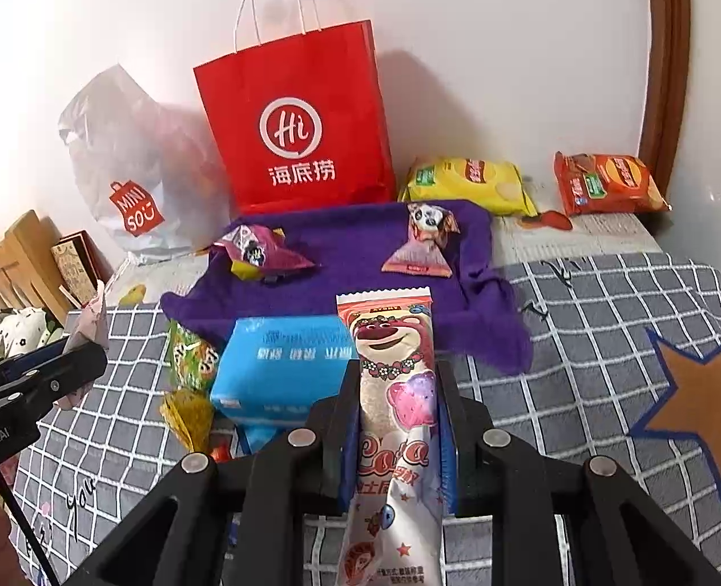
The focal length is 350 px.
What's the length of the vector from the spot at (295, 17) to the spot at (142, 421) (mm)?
559
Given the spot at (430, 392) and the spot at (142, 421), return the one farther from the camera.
spot at (142, 421)
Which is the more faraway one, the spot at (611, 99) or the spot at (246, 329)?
spot at (611, 99)
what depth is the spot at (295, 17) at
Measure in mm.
394
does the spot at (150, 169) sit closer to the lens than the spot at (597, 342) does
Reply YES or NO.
NO
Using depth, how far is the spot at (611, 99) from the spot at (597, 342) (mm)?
432
